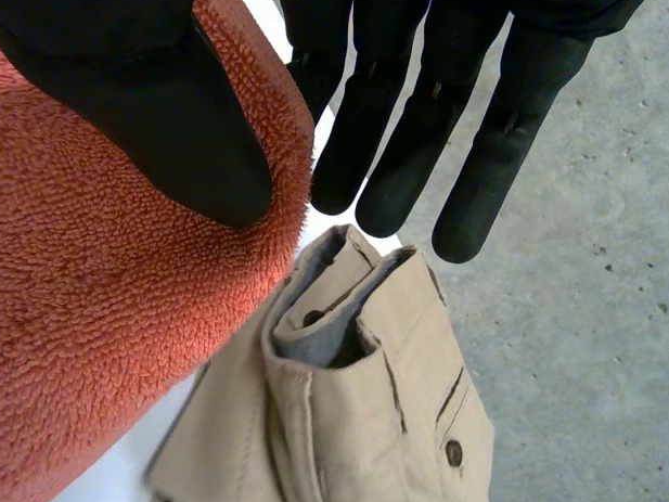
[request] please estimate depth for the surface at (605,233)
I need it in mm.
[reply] 488 mm
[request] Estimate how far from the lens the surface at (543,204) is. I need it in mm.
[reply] 500 mm
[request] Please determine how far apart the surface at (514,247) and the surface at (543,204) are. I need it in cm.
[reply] 6.1 cm
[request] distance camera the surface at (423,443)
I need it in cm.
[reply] 20.9 cm
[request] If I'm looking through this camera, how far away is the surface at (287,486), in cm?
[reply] 15.5 cm
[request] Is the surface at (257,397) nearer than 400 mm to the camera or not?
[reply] Yep
